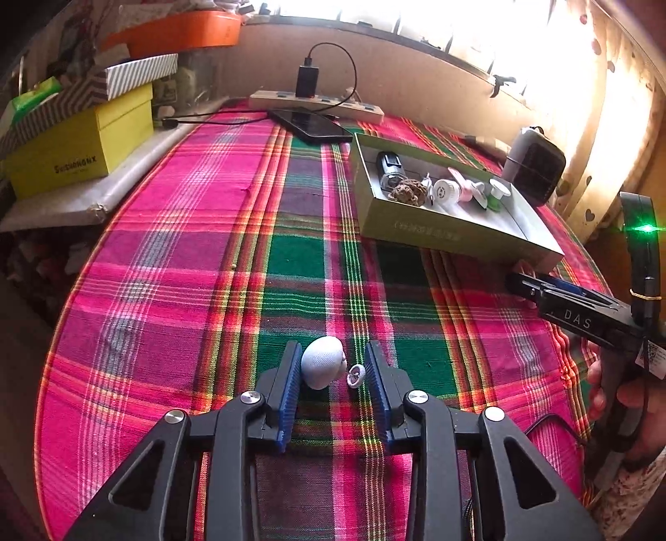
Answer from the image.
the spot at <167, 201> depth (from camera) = 18.4cm
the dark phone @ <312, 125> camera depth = 31.9cm
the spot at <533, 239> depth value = 25.1cm
